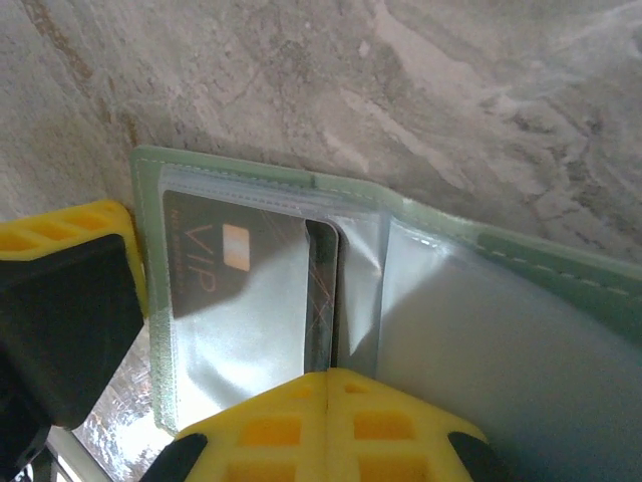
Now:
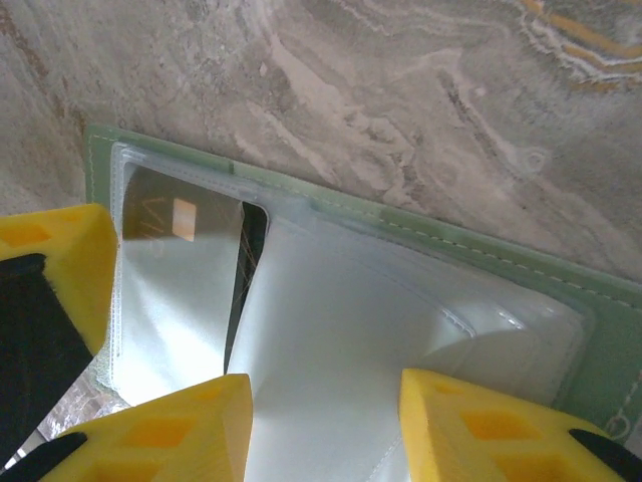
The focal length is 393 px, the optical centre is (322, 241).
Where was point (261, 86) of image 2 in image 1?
[361, 70]
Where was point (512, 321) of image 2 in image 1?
out of view
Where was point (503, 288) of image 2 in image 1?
out of view
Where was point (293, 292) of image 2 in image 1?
[406, 322]
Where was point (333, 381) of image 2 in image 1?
hidden
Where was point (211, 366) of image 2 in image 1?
hidden
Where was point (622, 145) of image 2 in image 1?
out of view
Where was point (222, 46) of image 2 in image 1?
[307, 24]
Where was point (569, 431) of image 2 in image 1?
on the gripper
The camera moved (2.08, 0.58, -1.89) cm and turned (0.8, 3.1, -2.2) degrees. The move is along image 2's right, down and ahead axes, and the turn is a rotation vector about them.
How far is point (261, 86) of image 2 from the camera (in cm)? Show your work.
In image 1: (361, 70)
Lens distortion: small
With the camera's turn undone = (361, 70) rotated by (-0.8, -3.1, 2.2) degrees = (346, 78)
Disparity in x = 346 − 261 = 85 px
Pixels from centre = 346 − 322 = 24 px
Depth = (focal length × move right − pixels from centre × move ahead) / disparity = (393 × 2.08 − 24 × (-1.89)) / 85 = (817.44 − (-45.36)) / 85 = 862.8 / 85 = 10.2 cm
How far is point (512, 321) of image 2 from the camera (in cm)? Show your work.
In image 1: out of view, so can't triangulate
Depth by eye ≈ 8.1 cm
